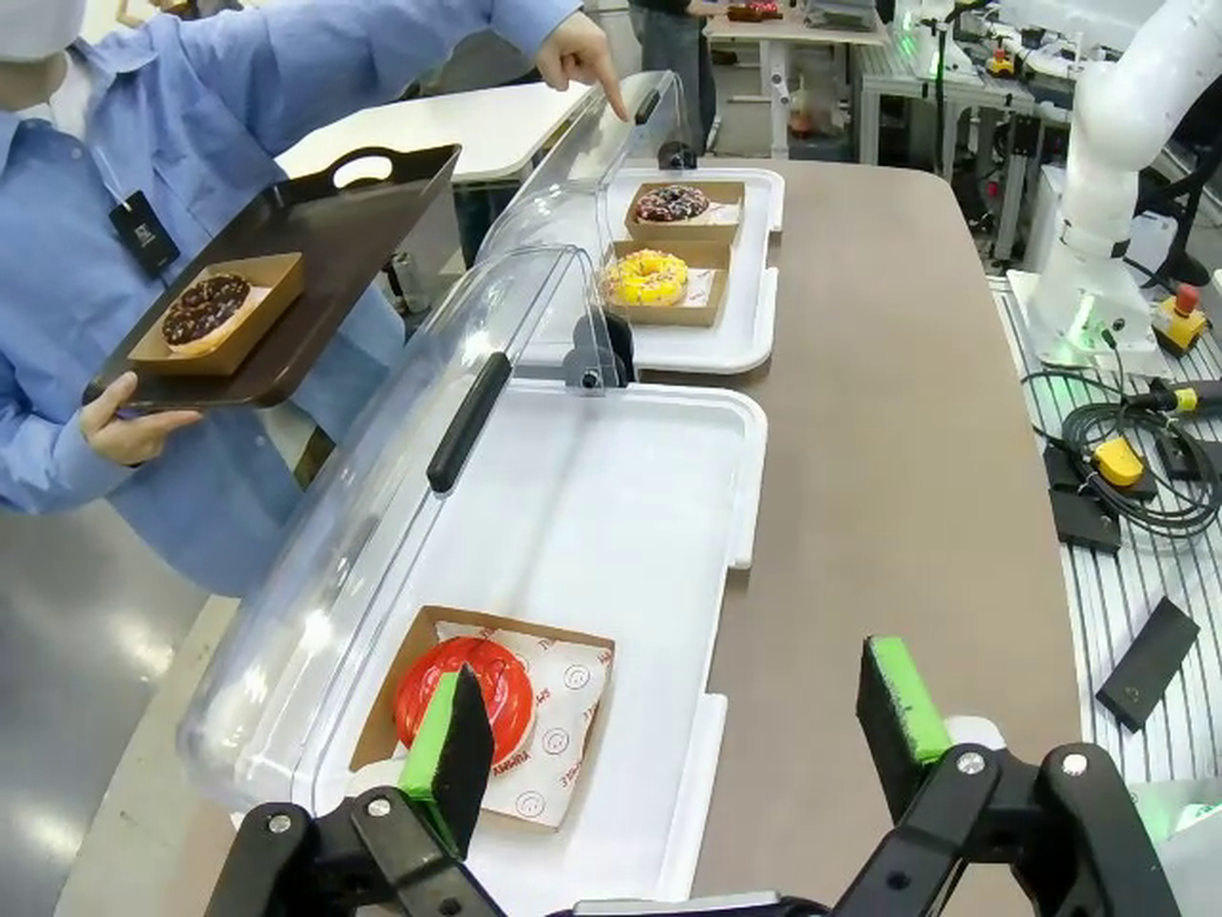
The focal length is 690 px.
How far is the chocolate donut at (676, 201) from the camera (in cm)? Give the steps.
Physical span ≈ 8.9 cm
Opposite edges: (638, 203), (709, 203)
Span in the image = 709 - 638 = 71 px
Depth = focal length · physical span / span in the image = 690 · 8.9 / 71 = 86.5 cm
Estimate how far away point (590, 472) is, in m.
0.570
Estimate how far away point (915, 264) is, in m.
0.748
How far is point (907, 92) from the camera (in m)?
1.802
